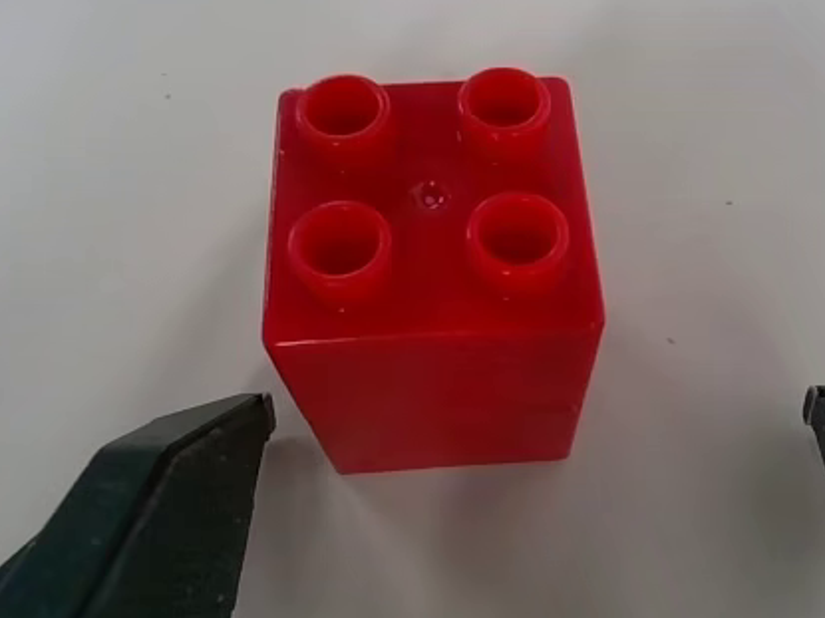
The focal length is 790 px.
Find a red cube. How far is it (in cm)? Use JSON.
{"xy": [432, 309], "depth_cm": 7.9}
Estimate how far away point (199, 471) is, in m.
0.08
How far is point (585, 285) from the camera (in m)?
0.08
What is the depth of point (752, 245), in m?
0.12
